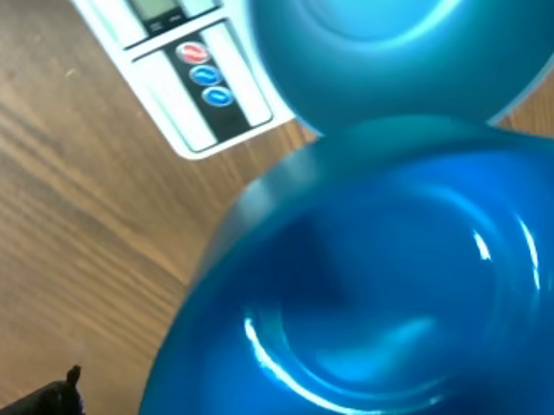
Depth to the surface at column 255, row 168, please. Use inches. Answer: ~14.7 inches
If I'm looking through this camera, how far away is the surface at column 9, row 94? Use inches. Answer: ~12.0 inches
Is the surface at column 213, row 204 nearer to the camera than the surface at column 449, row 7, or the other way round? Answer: the surface at column 449, row 7
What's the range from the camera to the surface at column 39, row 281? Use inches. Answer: ~14.9 inches
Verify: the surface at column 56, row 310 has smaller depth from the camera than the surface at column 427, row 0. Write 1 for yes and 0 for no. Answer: 0
